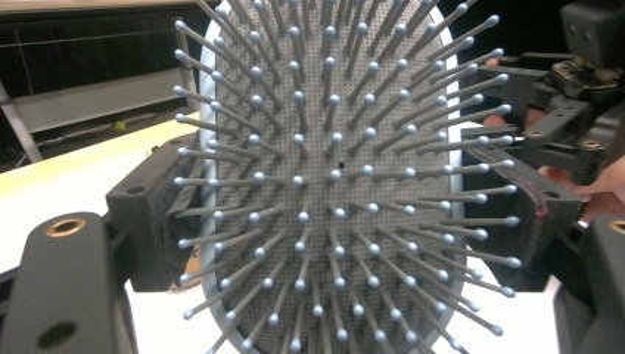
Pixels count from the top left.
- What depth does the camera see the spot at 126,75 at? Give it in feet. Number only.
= 5.3
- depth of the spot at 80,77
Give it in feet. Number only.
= 4.8
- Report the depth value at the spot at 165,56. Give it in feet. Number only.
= 5.5
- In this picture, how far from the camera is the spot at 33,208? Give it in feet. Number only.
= 1.0
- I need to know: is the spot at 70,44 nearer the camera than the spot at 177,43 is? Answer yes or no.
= Yes.
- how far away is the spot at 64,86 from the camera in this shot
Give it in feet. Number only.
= 4.7
